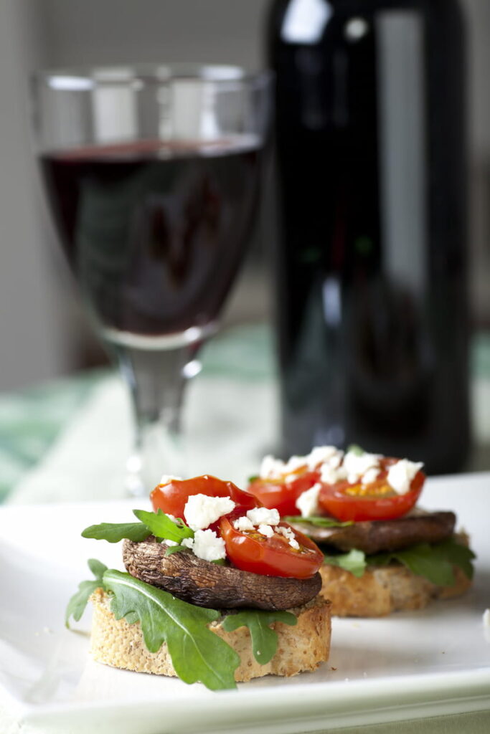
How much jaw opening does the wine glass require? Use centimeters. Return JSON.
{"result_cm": 6.9}
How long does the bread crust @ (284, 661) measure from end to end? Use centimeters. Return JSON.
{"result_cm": 5.9}
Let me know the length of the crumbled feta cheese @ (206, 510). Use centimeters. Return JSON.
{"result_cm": 1.3}
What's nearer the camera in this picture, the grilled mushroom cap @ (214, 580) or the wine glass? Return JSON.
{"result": "grilled mushroom cap"}
